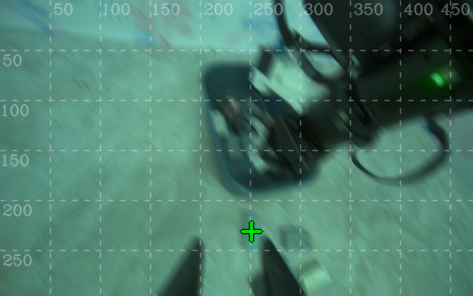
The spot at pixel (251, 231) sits 160 mm from the gripper's fingertips.
